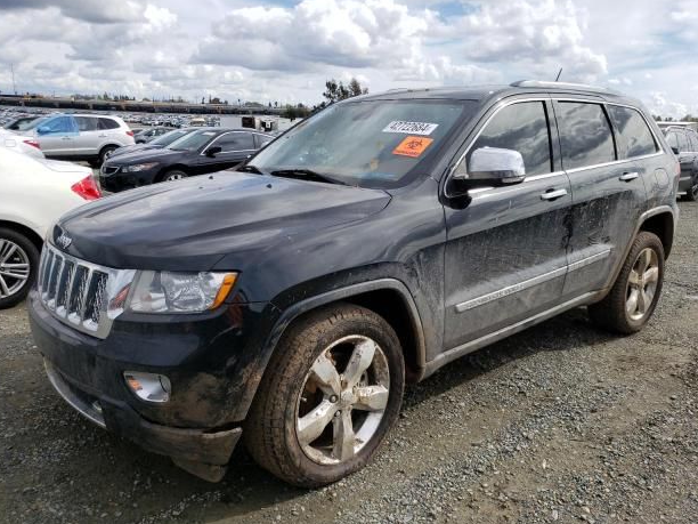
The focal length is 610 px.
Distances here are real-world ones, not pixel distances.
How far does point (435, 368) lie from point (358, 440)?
22.2 inches

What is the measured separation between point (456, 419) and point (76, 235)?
2.19 metres

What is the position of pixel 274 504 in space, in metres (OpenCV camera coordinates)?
(-0.33, 1.06, 2.66)

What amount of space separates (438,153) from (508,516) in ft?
5.73

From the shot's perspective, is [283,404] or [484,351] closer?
[283,404]

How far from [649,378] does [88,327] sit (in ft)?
11.3

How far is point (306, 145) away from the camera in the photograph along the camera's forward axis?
12.6 feet

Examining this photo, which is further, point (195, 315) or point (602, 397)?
point (602, 397)

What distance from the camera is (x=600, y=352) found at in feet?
14.4

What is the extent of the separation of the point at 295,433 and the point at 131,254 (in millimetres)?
1000

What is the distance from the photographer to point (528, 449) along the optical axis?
3109 millimetres

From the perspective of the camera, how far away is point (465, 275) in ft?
10.2

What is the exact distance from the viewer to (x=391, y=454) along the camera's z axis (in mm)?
3047

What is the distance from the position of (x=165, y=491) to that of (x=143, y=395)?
667 mm

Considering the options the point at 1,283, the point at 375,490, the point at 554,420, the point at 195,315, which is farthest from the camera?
the point at 1,283

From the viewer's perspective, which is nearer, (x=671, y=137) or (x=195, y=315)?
(x=195, y=315)

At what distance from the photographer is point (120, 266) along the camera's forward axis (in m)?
2.41

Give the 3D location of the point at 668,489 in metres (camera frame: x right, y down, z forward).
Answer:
(1.48, 1.05, 2.80)

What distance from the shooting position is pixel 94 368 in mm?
2407

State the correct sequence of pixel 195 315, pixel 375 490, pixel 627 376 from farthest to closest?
pixel 627 376 > pixel 375 490 > pixel 195 315

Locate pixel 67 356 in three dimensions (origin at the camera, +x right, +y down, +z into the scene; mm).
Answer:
(-1171, 394, 2529)

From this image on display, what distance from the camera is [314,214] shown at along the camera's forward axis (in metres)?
2.69

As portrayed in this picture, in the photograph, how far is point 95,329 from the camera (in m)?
2.43
